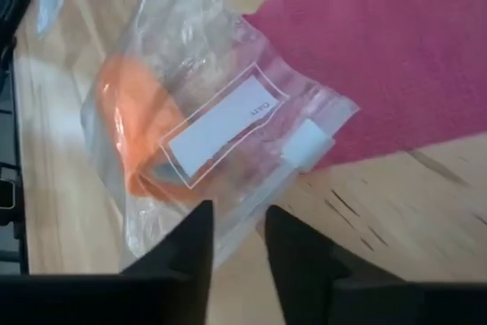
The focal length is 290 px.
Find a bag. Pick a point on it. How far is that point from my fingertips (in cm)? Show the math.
Where the fingertips would meet: pixel (242, 213), depth: about 10.9 cm
Bag: pixel (209, 123), depth: about 13.4 cm
Ahead = object depth - fingertip depth = 13.4 - 10.9 = 2.5 cm
Right of the fingertips: about -1.3 cm
Down from the fingertips: about -3.7 cm
Straight-line distance = sqrt(ahead^2 + right^2 + down^2) = sqrt(2.5^2 + (-1.3)^2 + (-3.7)^2) = 4.7 cm
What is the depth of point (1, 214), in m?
0.31
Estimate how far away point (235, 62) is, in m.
0.15
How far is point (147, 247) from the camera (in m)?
0.18
